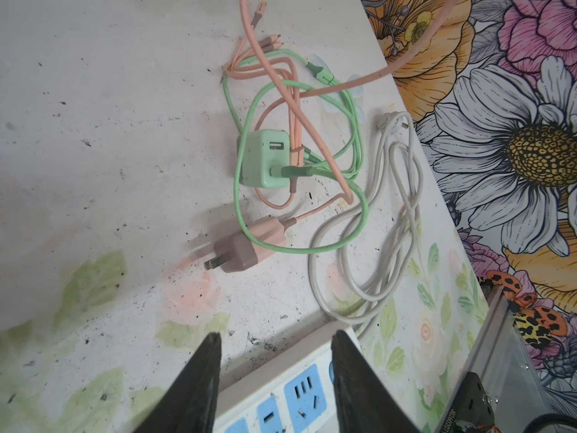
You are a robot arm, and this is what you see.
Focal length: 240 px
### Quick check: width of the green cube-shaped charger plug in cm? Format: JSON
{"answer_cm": 3.9}

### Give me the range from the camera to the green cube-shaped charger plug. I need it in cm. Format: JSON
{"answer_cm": 19.6}

